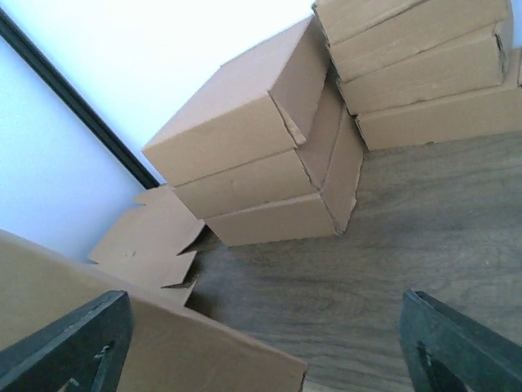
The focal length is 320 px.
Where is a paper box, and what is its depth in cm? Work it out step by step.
Position in the image: (471, 61)
Edges: (426, 51), (444, 96)
Span in the image = sqrt((444 - 426)**2 + (96 - 51)**2) = 48 px
Actual span ~ 5.5 cm
Depth = focal length * actual span / span in the image = 320 * 5.5 / 48 = 36.7 cm
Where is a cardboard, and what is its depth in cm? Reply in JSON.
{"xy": [484, 112], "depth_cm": 35.0}
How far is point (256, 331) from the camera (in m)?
0.332
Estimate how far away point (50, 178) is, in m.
0.708
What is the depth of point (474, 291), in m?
0.249
